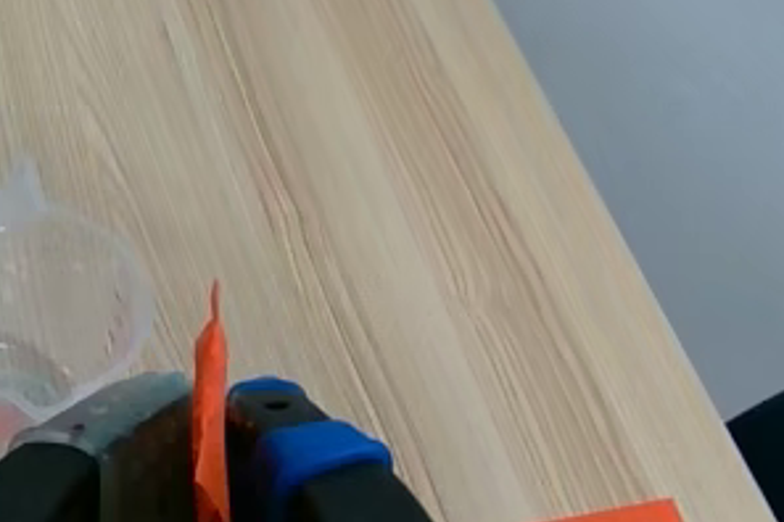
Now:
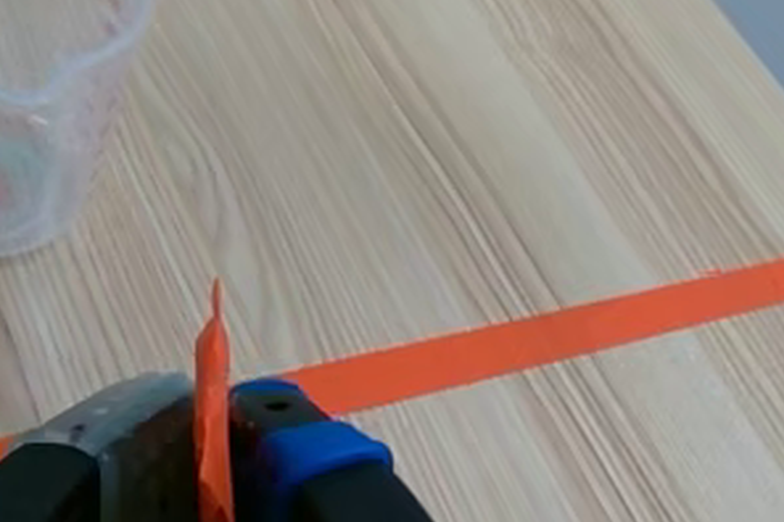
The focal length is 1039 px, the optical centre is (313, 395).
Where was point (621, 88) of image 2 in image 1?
[539, 341]
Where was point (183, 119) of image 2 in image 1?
[173, 360]
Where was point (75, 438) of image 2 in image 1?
on the gripper
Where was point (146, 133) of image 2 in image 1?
[143, 371]
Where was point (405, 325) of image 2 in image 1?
out of view
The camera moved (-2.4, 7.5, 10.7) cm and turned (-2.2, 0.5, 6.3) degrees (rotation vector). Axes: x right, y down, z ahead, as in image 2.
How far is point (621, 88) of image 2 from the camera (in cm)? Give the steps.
In image 1: (539, 341)
Lens distortion: small
With the camera's turn undone = (539, 341) rotated by (2.2, -0.5, -6.3) degrees = (521, 277)
Disparity in y = 277 - 88 = 189 px
Pixels from centre = 277 - 395 = -118 px
Depth = (focal length * move down - pixels from centre * move ahead) / disparity = (1039 * 7.5 - (-118) * 10.7) / 189 = (7792.5 - (-1262.6)) / 189 = 9055.1 / 189 = 47.9 cm
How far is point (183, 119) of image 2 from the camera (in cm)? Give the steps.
In image 1: (173, 360)
Lens distortion: small
With the camera's turn undone = (173, 360) rotated by (2.2, -0.5, -6.3) degrees = (158, 336)
Disparity in y = 336 - 119 = 217 px
Pixels from centre = 336 - 395 = -59 px
Depth = (focal length * move down - pixels from centre * move ahead) / disparity = (1039 * 7.5 - (-59) * 10.7) / 217 = (7792.5 - (-631.3)) / 217 = 8423.8 / 217 = 38.8 cm
